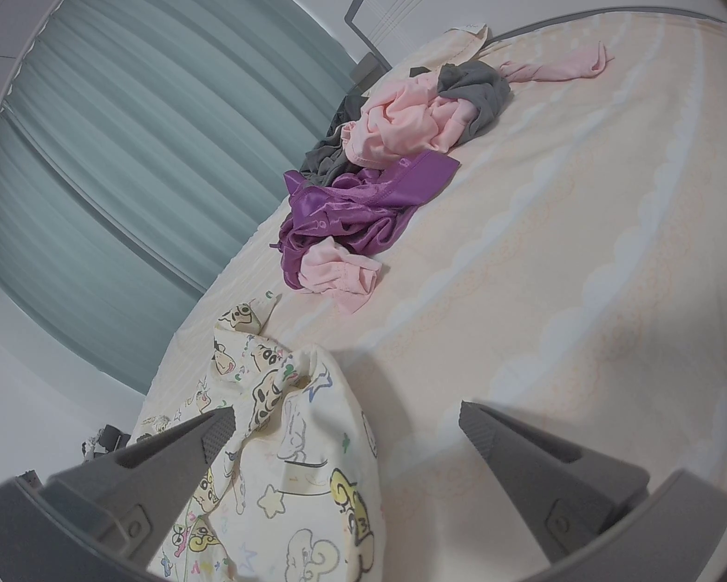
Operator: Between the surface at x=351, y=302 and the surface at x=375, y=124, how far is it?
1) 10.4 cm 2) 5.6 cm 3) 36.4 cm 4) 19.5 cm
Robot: 4
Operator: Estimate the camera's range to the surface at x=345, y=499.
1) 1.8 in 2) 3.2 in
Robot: 2
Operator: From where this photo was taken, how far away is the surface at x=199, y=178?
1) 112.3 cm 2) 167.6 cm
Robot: 1
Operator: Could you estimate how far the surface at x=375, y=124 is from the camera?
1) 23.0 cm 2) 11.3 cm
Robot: 1
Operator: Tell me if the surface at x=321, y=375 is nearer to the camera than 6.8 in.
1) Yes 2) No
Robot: 1
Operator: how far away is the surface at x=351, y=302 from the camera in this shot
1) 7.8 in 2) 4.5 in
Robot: 1
